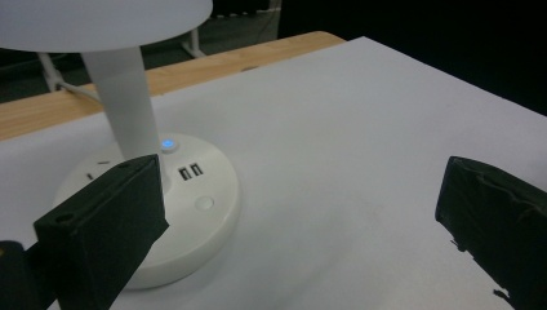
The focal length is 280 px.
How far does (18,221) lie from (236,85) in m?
0.242

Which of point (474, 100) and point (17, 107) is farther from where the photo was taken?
point (474, 100)

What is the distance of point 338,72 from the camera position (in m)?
0.407

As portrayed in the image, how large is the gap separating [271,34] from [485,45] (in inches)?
66.66

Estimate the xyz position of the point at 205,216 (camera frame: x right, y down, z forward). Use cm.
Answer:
(-4.2, 3.9, 17.5)

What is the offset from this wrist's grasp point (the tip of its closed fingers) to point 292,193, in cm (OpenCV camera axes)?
(0.6, 2.5, 12.1)

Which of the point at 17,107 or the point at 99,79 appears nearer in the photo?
the point at 99,79

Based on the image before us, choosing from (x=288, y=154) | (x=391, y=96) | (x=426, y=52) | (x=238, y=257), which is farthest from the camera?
(x=426, y=52)

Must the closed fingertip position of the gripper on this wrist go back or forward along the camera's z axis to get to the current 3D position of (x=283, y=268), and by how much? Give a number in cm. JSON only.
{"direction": "forward", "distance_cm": 7.3}

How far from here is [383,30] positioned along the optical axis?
2.565ft

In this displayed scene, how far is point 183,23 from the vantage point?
0.099m

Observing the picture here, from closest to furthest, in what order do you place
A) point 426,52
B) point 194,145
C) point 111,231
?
point 111,231 < point 194,145 < point 426,52

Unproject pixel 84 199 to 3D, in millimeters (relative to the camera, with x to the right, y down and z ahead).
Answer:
(-43, 10, 64)

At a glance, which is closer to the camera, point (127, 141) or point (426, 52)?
point (127, 141)

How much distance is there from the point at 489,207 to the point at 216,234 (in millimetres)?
138

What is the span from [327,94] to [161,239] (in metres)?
0.270

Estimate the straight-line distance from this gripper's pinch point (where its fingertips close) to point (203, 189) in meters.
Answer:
0.097

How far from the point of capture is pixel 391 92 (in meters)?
0.386

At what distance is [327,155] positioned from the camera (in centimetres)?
27.3

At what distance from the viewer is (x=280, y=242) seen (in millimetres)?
199

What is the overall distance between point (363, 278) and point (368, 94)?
255mm

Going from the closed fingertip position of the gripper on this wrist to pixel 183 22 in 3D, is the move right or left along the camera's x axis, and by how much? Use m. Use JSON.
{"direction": "left", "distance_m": 0.042}

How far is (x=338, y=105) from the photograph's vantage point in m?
0.343

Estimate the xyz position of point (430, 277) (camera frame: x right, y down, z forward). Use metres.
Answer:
(0.110, 0.086, 0.193)

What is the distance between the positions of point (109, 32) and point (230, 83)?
268mm

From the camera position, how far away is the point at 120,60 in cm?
11.9

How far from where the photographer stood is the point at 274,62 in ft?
1.453
